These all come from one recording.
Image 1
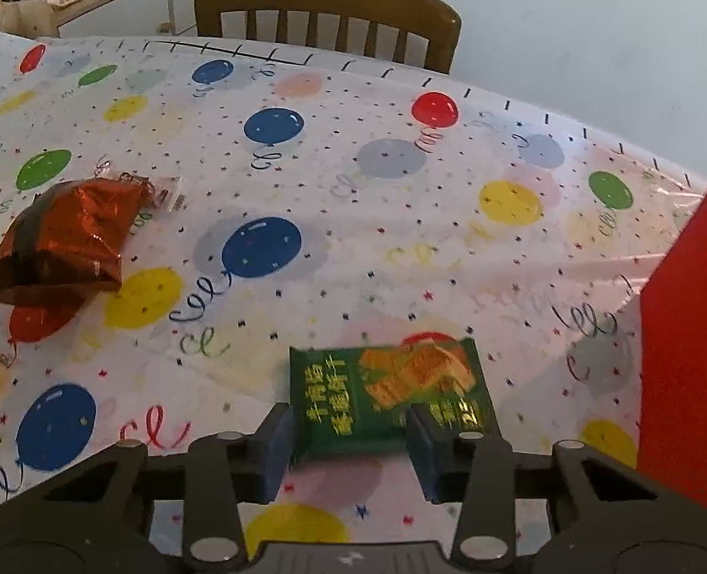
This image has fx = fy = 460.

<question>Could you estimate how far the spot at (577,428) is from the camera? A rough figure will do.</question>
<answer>The image puts the spot at (577,428) at a depth of 0.18 m.</answer>
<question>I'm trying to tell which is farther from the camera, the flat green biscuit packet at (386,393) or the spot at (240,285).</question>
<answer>For the flat green biscuit packet at (386,393) versus the spot at (240,285), the deeper object is the spot at (240,285).</answer>
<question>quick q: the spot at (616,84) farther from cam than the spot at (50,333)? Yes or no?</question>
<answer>yes</answer>
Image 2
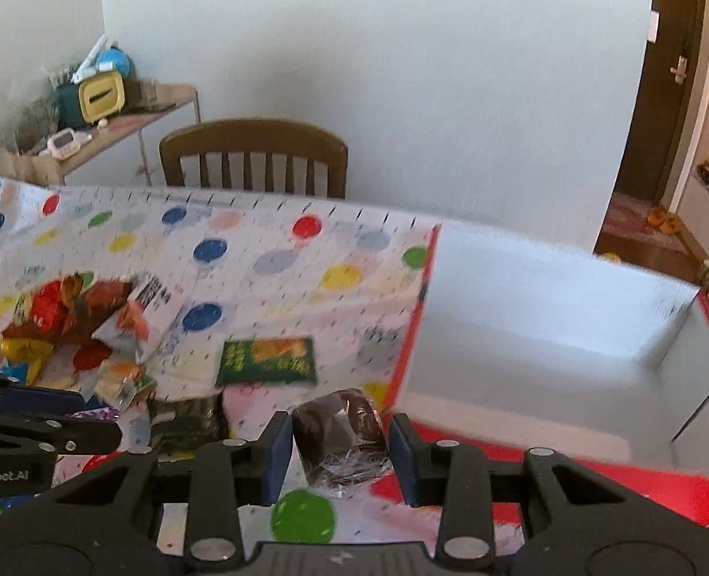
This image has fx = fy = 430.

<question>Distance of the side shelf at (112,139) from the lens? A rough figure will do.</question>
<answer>The depth of the side shelf at (112,139) is 0.88 m.</answer>
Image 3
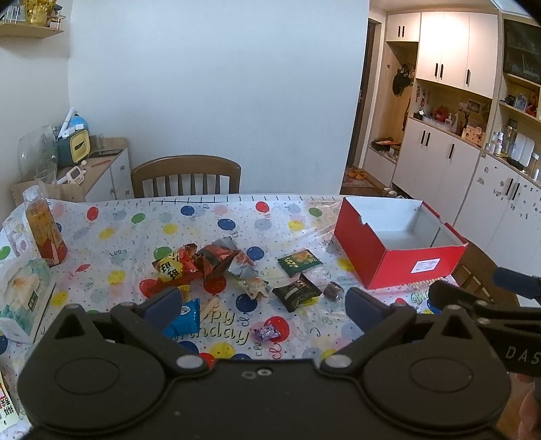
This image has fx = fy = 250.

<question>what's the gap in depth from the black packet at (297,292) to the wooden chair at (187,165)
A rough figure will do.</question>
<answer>Measured from the camera, the wooden chair at (187,165) sits behind the black packet at (297,292) by 0.52 m.</answer>
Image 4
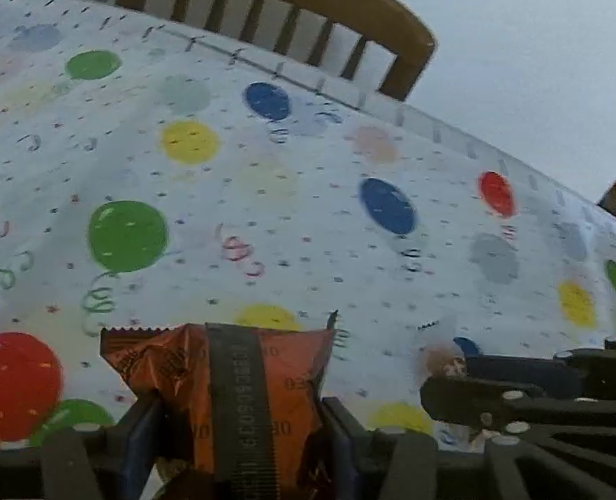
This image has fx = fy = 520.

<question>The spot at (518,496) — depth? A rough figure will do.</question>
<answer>The spot at (518,496) lies at roughly 0.07 m from the camera.</answer>
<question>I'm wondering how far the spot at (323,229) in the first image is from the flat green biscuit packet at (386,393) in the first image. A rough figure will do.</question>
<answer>The flat green biscuit packet at (386,393) in the first image and the spot at (323,229) in the first image are 0.11 m apart.</answer>
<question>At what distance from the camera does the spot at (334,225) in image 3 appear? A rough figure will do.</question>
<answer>The depth at the spot at (334,225) in image 3 is 0.67 m.</answer>
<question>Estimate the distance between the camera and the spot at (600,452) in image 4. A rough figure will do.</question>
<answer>The depth at the spot at (600,452) in image 4 is 0.11 m.</answer>
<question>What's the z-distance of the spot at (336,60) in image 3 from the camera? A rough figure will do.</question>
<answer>The depth of the spot at (336,60) in image 3 is 1.11 m.</answer>
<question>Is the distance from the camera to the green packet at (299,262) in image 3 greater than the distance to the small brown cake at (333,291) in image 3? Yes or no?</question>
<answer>yes</answer>
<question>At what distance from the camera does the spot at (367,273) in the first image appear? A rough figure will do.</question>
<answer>The spot at (367,273) in the first image sits 0.23 m from the camera.</answer>
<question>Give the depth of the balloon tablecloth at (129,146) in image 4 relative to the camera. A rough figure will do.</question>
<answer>The balloon tablecloth at (129,146) in image 4 is at a depth of 0.31 m.</answer>
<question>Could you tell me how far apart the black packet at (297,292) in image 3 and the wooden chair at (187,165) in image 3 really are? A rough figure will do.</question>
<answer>Going straight from the black packet at (297,292) in image 3 to the wooden chair at (187,165) in image 3 covers 0.73 m.</answer>
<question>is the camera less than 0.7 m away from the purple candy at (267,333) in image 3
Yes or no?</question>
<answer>yes</answer>
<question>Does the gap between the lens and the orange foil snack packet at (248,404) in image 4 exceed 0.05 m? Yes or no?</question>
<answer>yes</answer>
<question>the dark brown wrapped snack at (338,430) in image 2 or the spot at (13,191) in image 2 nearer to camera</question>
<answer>Looking at the dark brown wrapped snack at (338,430) in image 2 and the spot at (13,191) in image 2, what sits nearer the lens is the dark brown wrapped snack at (338,430) in image 2.</answer>
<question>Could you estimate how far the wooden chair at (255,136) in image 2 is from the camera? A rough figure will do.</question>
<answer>The z-distance from the camera to the wooden chair at (255,136) in image 2 is 0.88 m.</answer>
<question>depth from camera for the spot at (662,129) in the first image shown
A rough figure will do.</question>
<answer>Measured from the camera, the spot at (662,129) in the first image shown is 0.88 m away.</answer>
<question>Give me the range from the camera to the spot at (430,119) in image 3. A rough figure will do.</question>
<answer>The spot at (430,119) in image 3 appears at a camera distance of 1.97 m.</answer>
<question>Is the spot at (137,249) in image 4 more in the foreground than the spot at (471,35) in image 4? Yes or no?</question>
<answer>yes</answer>
